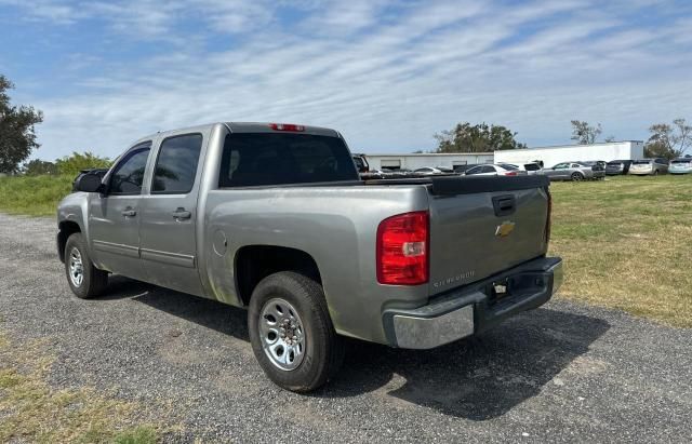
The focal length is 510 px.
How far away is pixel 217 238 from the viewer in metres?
3.88

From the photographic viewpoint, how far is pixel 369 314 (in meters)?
3.03

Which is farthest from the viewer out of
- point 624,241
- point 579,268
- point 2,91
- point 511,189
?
point 2,91

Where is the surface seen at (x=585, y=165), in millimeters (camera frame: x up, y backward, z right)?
(3902, -35656, 16620)

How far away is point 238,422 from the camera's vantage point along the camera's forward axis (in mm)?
3182

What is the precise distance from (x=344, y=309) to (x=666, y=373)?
2461mm

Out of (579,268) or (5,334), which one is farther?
(579,268)

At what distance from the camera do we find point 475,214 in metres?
3.25

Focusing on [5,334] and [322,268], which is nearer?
[322,268]

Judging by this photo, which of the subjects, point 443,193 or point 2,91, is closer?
point 443,193

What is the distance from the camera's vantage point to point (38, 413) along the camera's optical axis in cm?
334

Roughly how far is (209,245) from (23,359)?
1909mm

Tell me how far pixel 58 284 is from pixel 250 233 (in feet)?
15.7

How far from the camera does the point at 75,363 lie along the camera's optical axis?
13.7ft

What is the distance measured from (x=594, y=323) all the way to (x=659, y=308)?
880 mm

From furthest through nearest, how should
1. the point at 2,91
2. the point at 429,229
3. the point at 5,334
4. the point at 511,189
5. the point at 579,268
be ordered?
the point at 2,91 > the point at 579,268 > the point at 5,334 > the point at 511,189 > the point at 429,229

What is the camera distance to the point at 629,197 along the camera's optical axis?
59.5 ft

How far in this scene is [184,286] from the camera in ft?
14.4

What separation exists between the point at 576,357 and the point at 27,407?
4.00 m

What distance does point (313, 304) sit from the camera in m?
3.28

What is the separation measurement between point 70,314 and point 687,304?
6.46 metres

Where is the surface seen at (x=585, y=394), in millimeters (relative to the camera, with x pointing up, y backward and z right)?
(-1153, -3426, 1597)

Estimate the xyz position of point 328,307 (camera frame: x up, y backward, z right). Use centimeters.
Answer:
(-54, -326, -11)
